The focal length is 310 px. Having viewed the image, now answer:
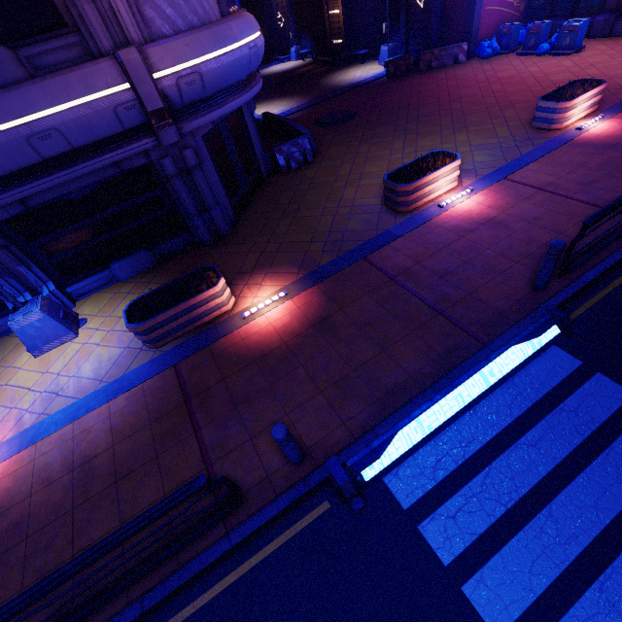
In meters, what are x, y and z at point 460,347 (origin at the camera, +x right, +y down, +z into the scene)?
(2.65, 0.65, 5.52)

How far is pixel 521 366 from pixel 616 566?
261cm

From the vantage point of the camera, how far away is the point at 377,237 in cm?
816

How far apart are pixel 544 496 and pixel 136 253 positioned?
10.4m

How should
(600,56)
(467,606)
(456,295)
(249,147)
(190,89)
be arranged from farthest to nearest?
(600,56) → (249,147) → (190,89) → (456,295) → (467,606)

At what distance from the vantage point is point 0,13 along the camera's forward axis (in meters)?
5.78

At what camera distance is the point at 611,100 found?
35.5 ft

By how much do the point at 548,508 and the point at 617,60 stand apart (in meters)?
19.0

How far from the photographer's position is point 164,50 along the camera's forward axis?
6367 millimetres

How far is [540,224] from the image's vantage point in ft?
23.8

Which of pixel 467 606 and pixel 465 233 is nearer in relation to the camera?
pixel 467 606

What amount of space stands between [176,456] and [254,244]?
5.96 metres

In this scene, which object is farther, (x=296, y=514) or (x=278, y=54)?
(x=278, y=54)

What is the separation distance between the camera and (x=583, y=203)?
7.46 meters

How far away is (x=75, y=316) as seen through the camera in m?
8.38

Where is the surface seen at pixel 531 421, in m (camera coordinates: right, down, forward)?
(3.30, 1.65, 4.66)

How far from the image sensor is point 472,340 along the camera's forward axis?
18.2ft

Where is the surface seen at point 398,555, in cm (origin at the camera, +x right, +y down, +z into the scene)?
(111, 309, 393)

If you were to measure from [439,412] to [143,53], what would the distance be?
28.6 ft

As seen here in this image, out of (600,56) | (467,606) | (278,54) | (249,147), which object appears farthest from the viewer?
(278,54)

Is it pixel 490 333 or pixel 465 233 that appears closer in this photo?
pixel 490 333

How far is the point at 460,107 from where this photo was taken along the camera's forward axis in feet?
43.5

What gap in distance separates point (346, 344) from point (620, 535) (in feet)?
14.1
